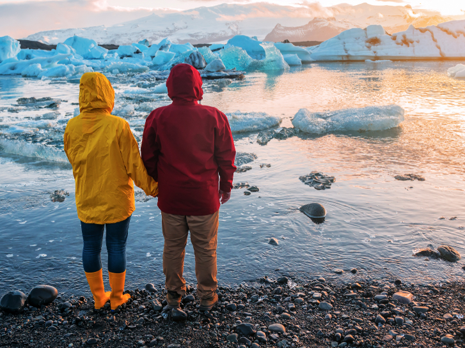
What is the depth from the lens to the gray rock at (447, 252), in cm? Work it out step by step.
Edges: (437, 247), (460, 259)
Physical size across the view ≈ 19.1 cm
Apparent size = sqrt((460 - 437)^2 + (259 - 247)^2) = 26 px
Focal length ≈ 380 px
Distance from the camera = focal length * physical size / apparent size = 380 * 19.1 / 26 = 279.2 cm
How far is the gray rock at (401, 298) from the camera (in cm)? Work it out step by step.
Edges: (392, 296), (413, 298)
Physical size across the view ≈ 12.7 cm
Apparent size = sqrt((413 - 392)^2 + (298 - 296)^2) = 21 px
Distance from the camera = focal length * physical size / apparent size = 380 * 12.7 / 21 = 229.8 cm
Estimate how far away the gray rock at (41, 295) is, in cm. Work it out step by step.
Edges: (27, 299), (57, 290)
Physical size across the view ≈ 19.5 cm
Apparent size = sqrt((57 - 27)^2 + (299 - 290)^2) = 31 px
Distance from the camera = focal length * physical size / apparent size = 380 * 19.5 / 31 = 239.0 cm
